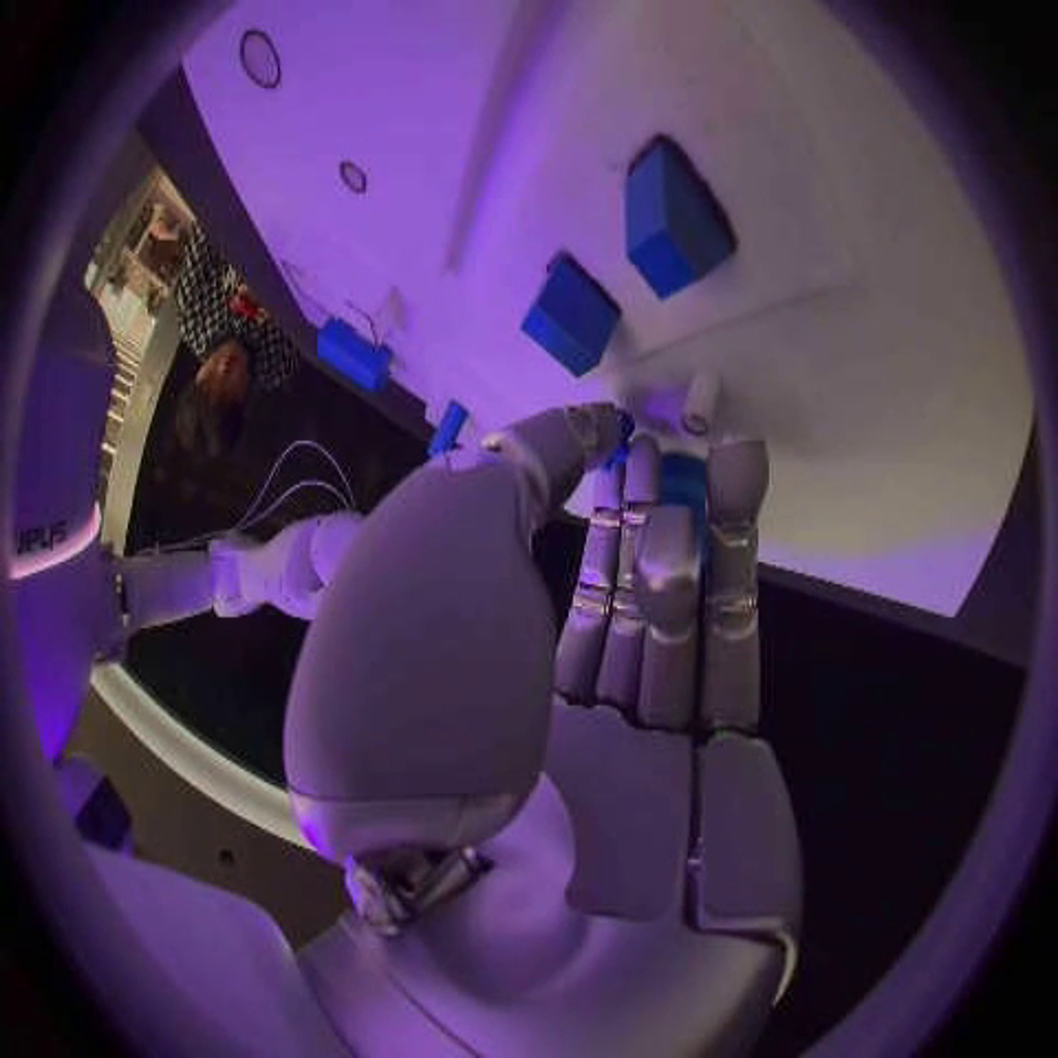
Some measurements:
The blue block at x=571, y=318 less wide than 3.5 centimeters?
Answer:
Yep.
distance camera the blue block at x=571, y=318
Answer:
7.1 centimeters.
